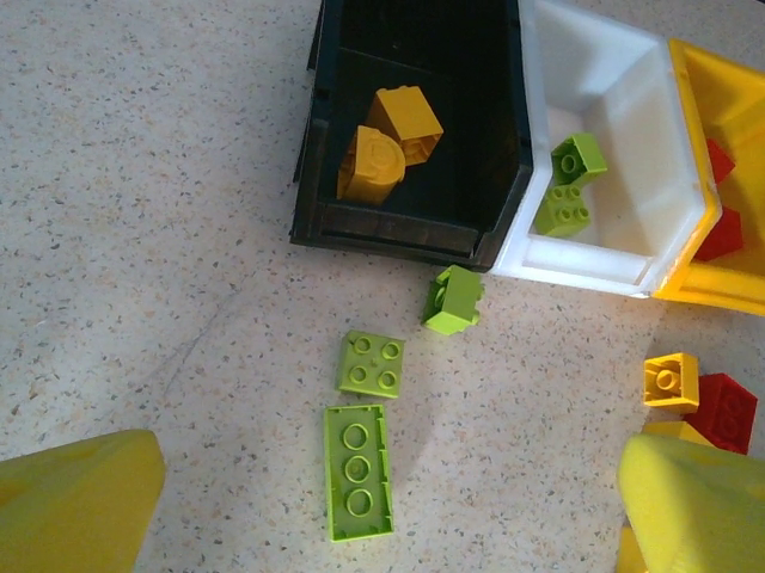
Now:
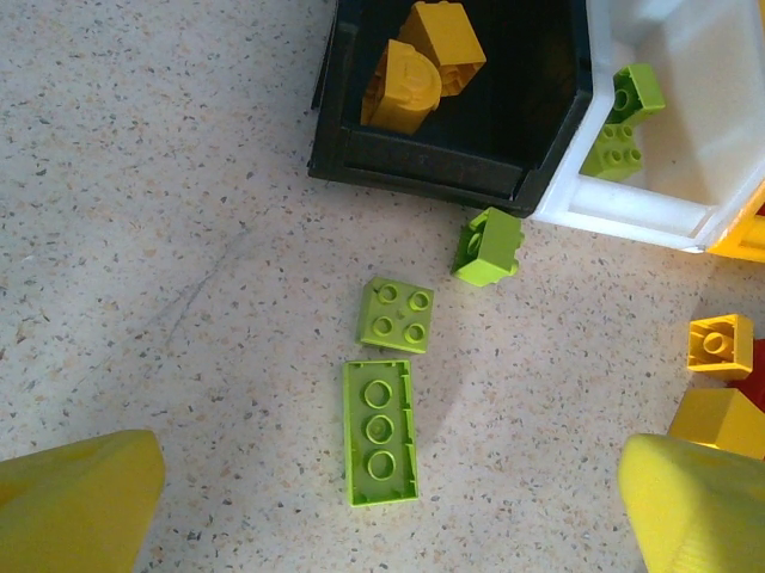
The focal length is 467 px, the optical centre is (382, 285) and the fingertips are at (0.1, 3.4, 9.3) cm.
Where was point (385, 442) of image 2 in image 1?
[363, 481]
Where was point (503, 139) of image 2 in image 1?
[464, 202]
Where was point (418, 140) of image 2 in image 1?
[386, 209]
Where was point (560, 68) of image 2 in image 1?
[509, 140]
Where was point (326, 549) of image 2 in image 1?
out of view
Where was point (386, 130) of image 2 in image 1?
[358, 201]
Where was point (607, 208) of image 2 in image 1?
[558, 262]
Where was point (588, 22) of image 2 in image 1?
[527, 106]
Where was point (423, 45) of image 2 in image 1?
[387, 127]
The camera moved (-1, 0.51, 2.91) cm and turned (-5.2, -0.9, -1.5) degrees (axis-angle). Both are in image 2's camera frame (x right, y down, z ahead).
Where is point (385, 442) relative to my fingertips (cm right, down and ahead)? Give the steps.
In image 1: (363, 481)
Lens distortion: small
With the camera's turn undone = (363, 481) rotated by (5.2, 0.9, 1.5) degrees = (366, 432)
Disparity in x = 366 - 385 = -19 px
Pixels from centre = 366 - 382 = -16 px
Depth = (focal length · move right - pixels from centre · move ahead) / disparity = (467 · (-1) - (-16) · 2.91) / (-19) = (-467 - (-46.56)) / (-19) = -420.44 / (-19) = 22.1 cm
Right of the camera = (x - centre x) · depth / focal length = (385 - 382) · 22.1 / 467 = 0.1 cm
Down from the camera = (y - centre y) · depth / focal length = (442 - 285) · 22.1 / 467 = 7.4 cm
Offset = (right, down, depth) - fingertips = (0.1, 7.4, 22.1) - (0.1, 3.4, 9.3) = (0.0, 4.0, 12.8) cm
Between the fingers? no
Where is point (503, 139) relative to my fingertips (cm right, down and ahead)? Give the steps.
In image 1: (464, 202)
Lens distortion: small
With the camera's turn undone = (464, 202) rotated by (5.2, 0.9, 1.5) degrees = (476, 159)
Disparity in x = 476 - 503 = -27 px
Pixels from centre = 476 - 382 = 94 px
Depth = (focal length · move right - pixels from centre · move ahead) / disparity = (467 · (-1) - 94 · 2.91) / (-27) = (-467 - 273.54) / (-27) = -740.54 / (-27) = 27.4 cm
Right of the camera ≈ 7.2 cm
Down from the camera ≈ -8.7 cm
Offset = (right, down, depth) - fingertips = (7.2, -8.7, 27.4) - (0.1, 3.4, 9.3) = (7.1, -12.1, 18.1) cm
Between the fingers? no
